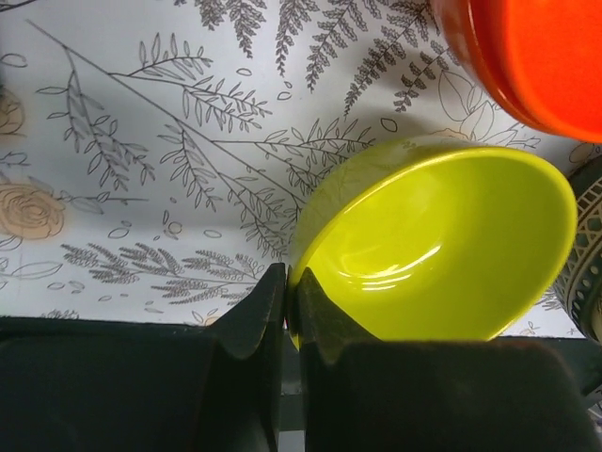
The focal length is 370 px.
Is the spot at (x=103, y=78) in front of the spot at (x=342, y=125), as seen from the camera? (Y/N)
Y
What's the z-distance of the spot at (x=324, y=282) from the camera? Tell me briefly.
The spot at (x=324, y=282) appears at a camera distance of 6.8in.
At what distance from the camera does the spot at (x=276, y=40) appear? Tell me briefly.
The spot at (x=276, y=40) lies at roughly 4.9in from the camera.
